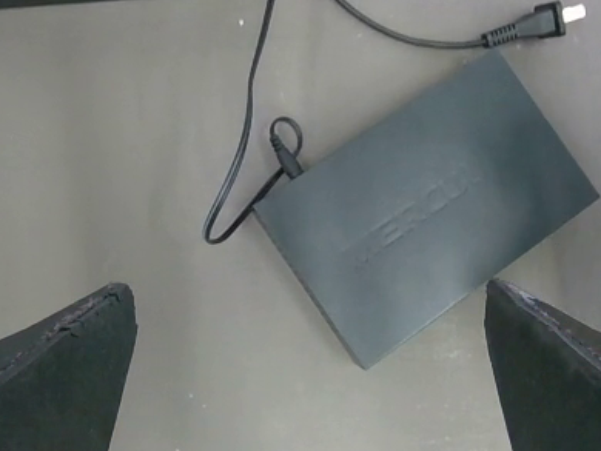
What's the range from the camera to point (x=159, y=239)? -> Approximately 0.319m.
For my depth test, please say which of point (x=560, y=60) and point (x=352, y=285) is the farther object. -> Point (x=560, y=60).
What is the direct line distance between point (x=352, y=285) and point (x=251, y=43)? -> Approximately 0.147m.
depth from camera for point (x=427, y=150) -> Approximately 0.312m.
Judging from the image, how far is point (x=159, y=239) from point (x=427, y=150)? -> Approximately 0.148m.
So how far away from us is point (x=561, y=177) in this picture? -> Approximately 0.320m.
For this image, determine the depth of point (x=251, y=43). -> Approximately 0.337m.
